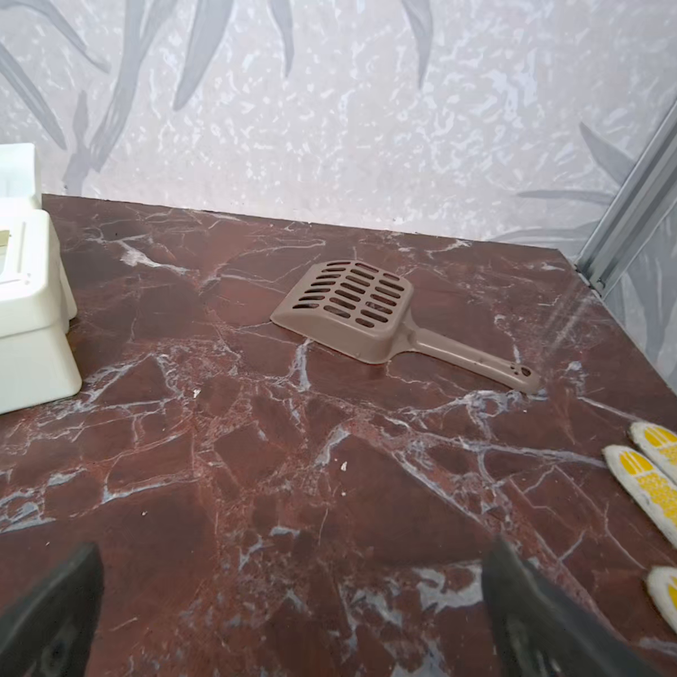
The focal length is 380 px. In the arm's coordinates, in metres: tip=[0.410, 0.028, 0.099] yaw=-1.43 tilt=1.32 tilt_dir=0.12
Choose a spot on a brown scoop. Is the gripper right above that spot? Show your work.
Brown scoop: at (345, 306)
Going straight down, the gripper lands at: (276, 656)
Error right in the image ≈ 0.045 m
Error up in the image ≈ 0.196 m
Image right, in the arm's axes = (cos(yaw), sin(yaw)) = (cos(-1.43), sin(-1.43)) = (0.140, -0.990)
Image up, in the arm's axes = (-sin(yaw), cos(yaw)) = (0.990, 0.140)
Move = error right * image right + error up * image up = 0.045 * (0.140, -0.990) + 0.196 * (0.990, 0.140) = (0.200, -0.017) m
Goal = tip + move = (0.410, 0.028) + (0.200, -0.017) = (0.610, 0.011) m
Length of the move = sqrt(0.200^2 + (-0.017)^2) = 0.201 m
Lined up (within 0.02 m)? 0.201 >= 0.02, so no
